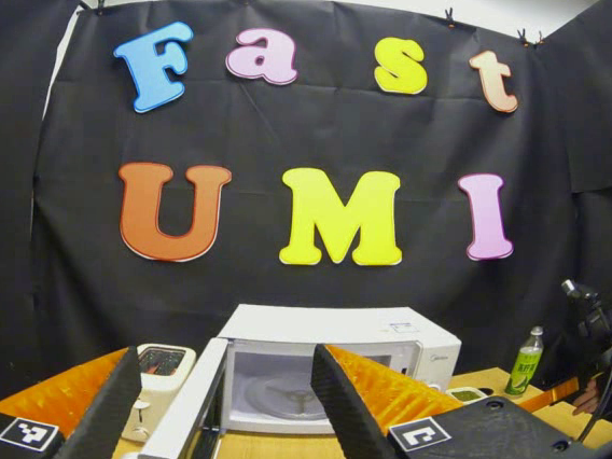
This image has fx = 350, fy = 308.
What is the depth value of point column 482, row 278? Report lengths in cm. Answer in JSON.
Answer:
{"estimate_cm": 91.5}
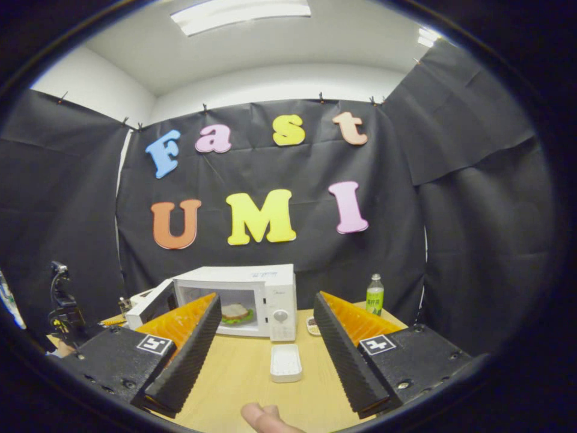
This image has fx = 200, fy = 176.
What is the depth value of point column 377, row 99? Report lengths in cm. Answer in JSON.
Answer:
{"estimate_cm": 112.0}
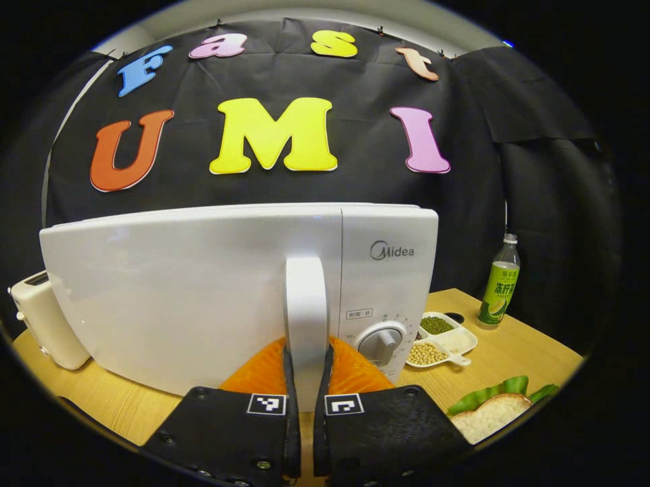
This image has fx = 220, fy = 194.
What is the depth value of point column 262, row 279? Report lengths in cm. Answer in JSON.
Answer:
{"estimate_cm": 12.8}
